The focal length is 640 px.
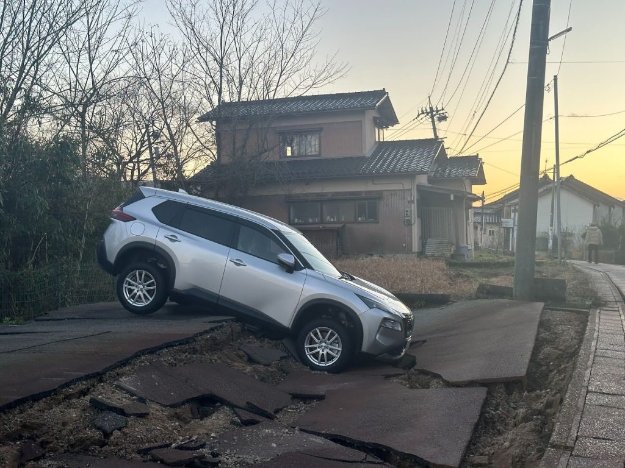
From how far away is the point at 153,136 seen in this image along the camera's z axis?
805 inches

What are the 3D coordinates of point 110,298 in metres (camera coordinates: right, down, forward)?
(-4.03, 1.28, 12.75)

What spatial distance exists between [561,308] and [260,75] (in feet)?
43.3

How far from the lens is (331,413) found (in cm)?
583

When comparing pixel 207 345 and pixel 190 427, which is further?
pixel 207 345

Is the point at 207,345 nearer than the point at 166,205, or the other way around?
the point at 207,345

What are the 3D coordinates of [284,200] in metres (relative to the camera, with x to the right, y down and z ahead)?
(-1.18, -1.41, 27.11)

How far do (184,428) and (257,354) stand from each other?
106 inches

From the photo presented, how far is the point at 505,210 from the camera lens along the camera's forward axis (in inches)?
2584

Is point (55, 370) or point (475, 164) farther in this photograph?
point (475, 164)

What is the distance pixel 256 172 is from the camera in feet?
75.4

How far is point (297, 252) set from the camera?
839cm

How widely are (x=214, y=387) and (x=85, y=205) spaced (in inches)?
309

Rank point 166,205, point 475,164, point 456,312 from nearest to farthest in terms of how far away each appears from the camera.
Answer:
1. point 166,205
2. point 456,312
3. point 475,164

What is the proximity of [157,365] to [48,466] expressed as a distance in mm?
2235

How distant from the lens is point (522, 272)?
39.0 ft

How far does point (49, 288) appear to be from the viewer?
11.6 metres

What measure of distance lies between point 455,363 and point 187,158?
15.4 m

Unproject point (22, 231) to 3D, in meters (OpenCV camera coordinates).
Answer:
(-5.11, -0.05, 11.31)

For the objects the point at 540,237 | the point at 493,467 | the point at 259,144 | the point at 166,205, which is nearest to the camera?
the point at 493,467

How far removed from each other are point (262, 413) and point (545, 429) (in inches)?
94.5

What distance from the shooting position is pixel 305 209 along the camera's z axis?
2725cm

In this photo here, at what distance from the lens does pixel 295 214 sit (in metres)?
27.3
